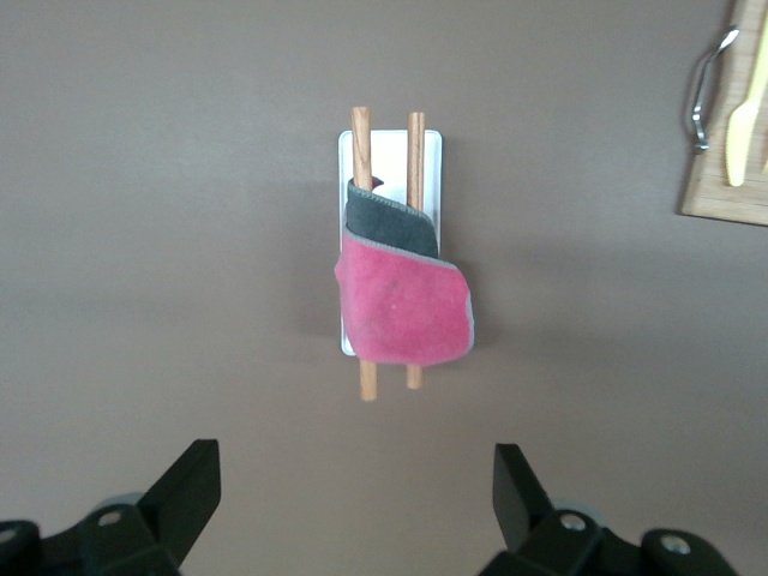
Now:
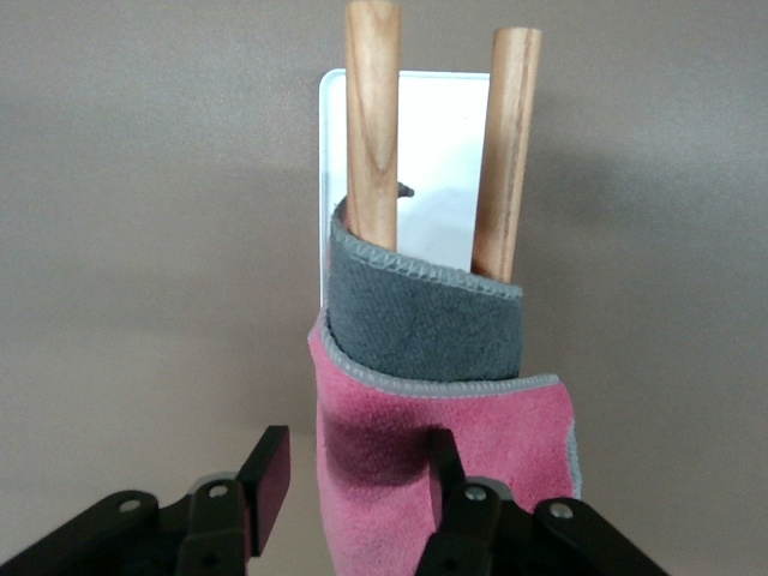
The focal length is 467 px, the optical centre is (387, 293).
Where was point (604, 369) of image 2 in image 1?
[501, 287]
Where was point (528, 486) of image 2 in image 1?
[444, 320]
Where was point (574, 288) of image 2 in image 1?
[478, 240]
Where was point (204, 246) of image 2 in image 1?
[277, 224]
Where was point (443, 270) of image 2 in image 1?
[390, 201]
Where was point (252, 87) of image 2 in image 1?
[304, 141]
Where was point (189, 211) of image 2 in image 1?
[270, 206]
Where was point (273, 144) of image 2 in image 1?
[314, 169]
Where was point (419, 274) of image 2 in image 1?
[380, 200]
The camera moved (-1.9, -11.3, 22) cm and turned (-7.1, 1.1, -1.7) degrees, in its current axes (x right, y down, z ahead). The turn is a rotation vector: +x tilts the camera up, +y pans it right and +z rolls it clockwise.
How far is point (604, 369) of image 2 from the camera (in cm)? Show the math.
Match in image 1: (501, 287)
Lens distortion: small
Without the rotation = (501, 287) rotated by (7.1, -1.1, 1.7) degrees = (493, 232)
Parallax in y = 232 - 369 = -137 px
Pixels from centre = 232 - 293 = -61 px
Depth = (focal length * move down - pixels from centre * move ahead) / parallax = (467 * (-11.3) - (-61) * 22) / (-137) = (-5277.1 - (-1342)) / (-137) = -3935.1 / (-137) = 28.7 cm
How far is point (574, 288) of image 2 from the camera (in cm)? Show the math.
Match in image 1: (478, 240)
Lens distortion: small
Without the rotation = (478, 240) rotated by (7.1, -1.1, 1.7) degrees = (473, 183)
Parallax in y = 183 - 288 = -105 px
Pixels from centre = 183 - 293 = -110 px
Depth = (focal length * move down - pixels from centre * move ahead) / parallax = (467 * (-11.3) - (-110) * 22) / (-105) = (-5277.1 - (-2420)) / (-105) = -2857.1 / (-105) = 27.2 cm
